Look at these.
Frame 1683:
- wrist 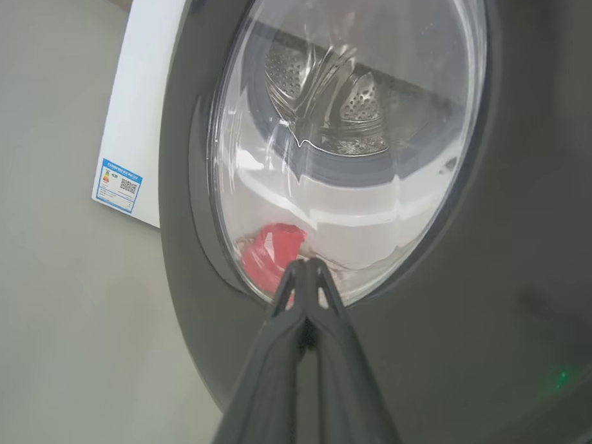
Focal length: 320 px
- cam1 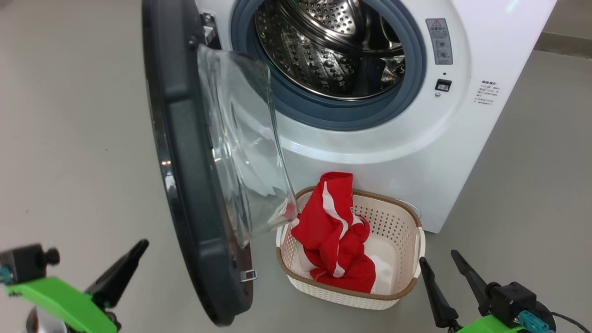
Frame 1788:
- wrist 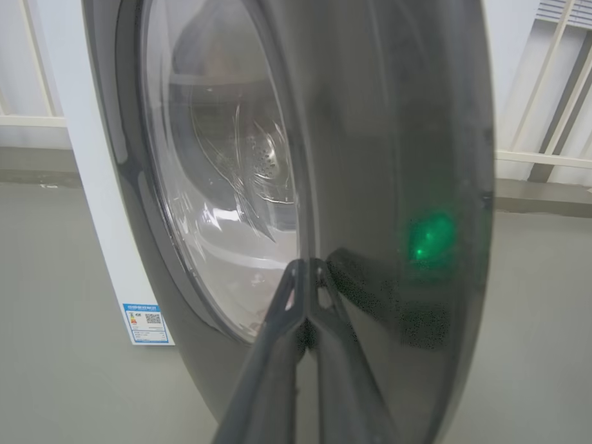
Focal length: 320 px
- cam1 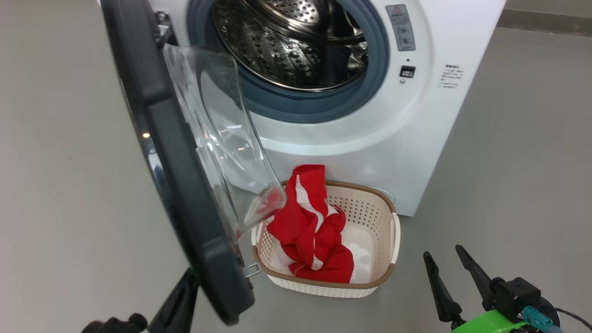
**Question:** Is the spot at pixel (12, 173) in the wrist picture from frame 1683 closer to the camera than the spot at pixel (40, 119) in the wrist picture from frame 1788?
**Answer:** Yes.

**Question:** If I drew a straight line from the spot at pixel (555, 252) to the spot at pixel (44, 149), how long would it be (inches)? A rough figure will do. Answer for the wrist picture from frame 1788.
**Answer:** 77 in.

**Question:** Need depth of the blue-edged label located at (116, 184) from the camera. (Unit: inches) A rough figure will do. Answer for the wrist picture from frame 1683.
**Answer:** 23 in.

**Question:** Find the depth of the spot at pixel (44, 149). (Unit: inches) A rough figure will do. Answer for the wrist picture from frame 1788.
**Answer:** 48 in.

